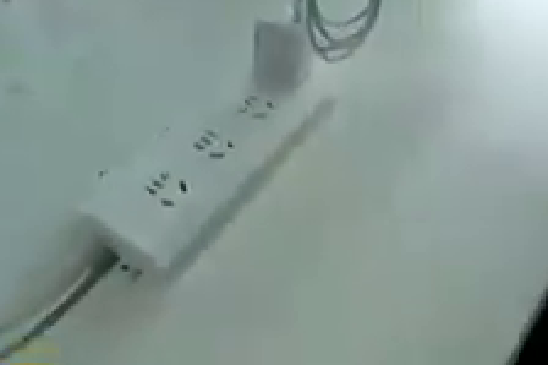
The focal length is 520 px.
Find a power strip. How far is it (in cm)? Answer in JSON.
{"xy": [162, 204], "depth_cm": 27.3}
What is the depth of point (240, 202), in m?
0.305
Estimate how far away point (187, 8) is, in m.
0.625
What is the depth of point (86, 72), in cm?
51.1
